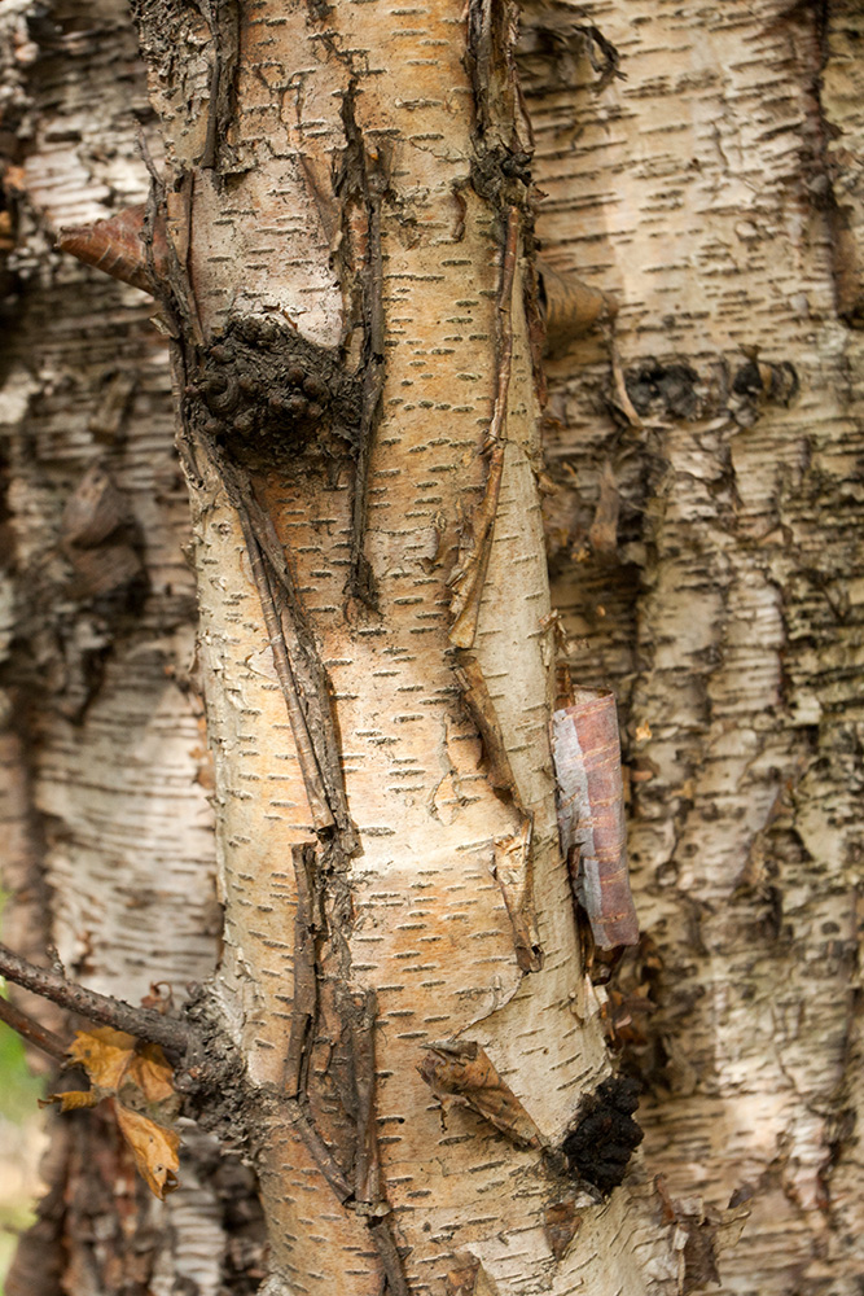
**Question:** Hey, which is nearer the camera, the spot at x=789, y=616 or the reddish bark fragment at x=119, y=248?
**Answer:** the reddish bark fragment at x=119, y=248

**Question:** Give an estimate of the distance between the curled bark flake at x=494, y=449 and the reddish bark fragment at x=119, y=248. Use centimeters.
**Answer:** 15.1 centimeters

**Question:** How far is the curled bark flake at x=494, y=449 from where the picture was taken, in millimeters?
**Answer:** 513 millimeters

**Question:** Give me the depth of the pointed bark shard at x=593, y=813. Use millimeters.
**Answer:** 555 millimeters

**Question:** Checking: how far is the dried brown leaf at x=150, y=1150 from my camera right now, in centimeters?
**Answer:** 57.2 centimeters

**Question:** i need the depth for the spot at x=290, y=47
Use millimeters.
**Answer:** 500 millimeters

